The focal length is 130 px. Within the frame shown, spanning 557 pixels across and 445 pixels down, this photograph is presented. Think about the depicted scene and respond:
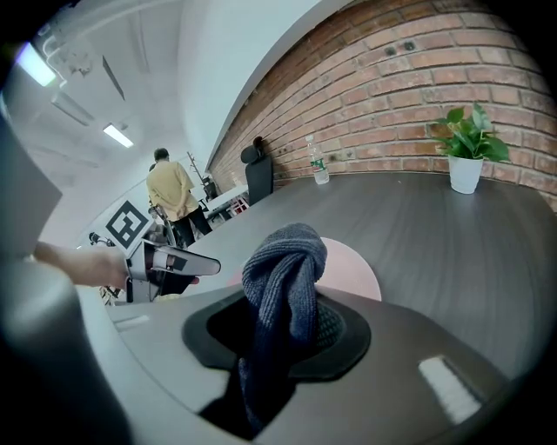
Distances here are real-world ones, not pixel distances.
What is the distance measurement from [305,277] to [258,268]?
0.031 meters

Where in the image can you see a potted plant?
(468, 151)

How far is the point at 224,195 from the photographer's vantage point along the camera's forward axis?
67.37 inches

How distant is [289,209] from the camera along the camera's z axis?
50.7 centimetres

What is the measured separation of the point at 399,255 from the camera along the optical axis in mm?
173

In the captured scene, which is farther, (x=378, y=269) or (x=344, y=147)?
(x=344, y=147)

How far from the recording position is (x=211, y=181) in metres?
3.560

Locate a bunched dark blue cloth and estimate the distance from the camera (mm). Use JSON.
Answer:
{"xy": [283, 268], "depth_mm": 79}

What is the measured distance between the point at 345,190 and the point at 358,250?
11.72 inches

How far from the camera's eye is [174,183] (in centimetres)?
116.0

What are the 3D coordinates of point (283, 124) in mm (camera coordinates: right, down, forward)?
(28, -585, 730)

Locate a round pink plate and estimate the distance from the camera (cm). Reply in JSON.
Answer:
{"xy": [352, 260], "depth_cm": 17.7}

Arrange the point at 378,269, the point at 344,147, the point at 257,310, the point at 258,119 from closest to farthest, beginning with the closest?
the point at 257,310 → the point at 378,269 → the point at 344,147 → the point at 258,119

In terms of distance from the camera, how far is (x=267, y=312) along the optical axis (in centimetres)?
6.6

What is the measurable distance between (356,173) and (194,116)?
2.398 meters

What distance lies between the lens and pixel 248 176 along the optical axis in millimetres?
1215

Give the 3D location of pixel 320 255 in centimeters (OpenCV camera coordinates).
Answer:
(3.0, 2.8, 8.9)

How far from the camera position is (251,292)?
7.4cm

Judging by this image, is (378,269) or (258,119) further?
(258,119)

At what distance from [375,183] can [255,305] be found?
0.522 m
